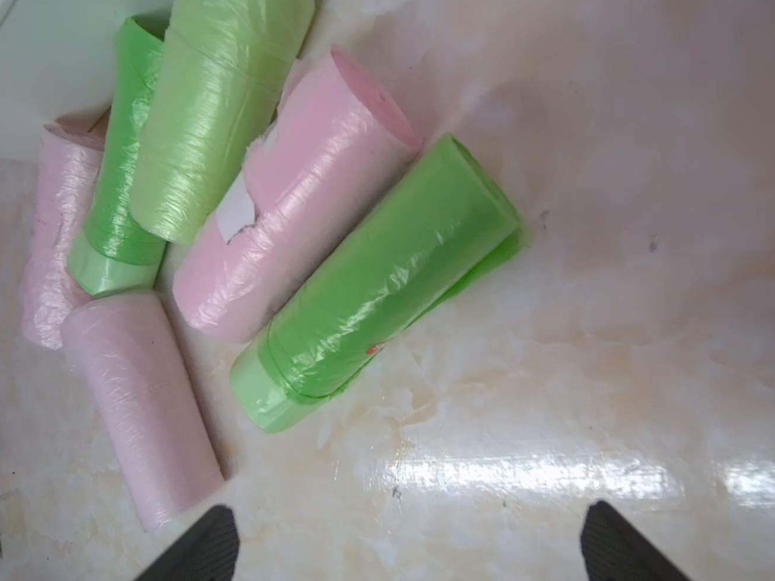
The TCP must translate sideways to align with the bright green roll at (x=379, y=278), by 10mm to the left.
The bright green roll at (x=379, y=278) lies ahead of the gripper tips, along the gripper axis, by 77mm.
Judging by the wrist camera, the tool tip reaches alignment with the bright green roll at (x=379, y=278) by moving up.
